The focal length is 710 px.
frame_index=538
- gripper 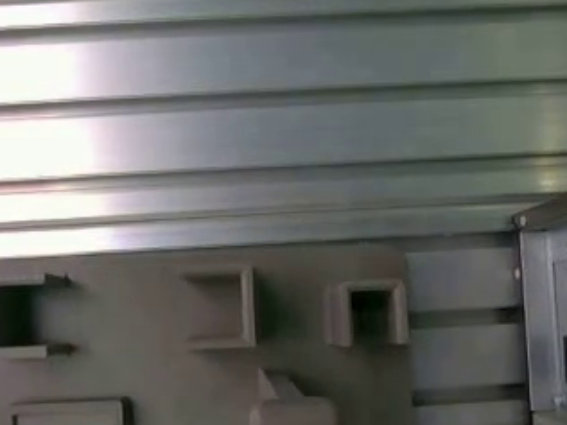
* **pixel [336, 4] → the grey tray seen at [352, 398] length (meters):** 0.21
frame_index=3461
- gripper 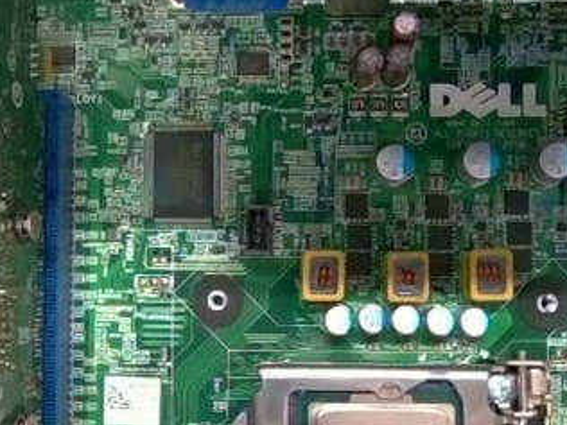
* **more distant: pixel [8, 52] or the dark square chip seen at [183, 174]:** dark square chip seen at [183, 174]
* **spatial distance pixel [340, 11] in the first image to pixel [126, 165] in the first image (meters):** 0.14
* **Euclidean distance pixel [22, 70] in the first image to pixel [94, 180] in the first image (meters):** 0.07
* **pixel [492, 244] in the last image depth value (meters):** 0.16
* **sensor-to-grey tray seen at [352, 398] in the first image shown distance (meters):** 0.35
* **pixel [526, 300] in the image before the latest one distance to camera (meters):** 0.36
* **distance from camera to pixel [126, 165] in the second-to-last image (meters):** 0.37
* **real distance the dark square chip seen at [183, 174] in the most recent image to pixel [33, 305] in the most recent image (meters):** 0.04
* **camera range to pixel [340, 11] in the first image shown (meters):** 0.39
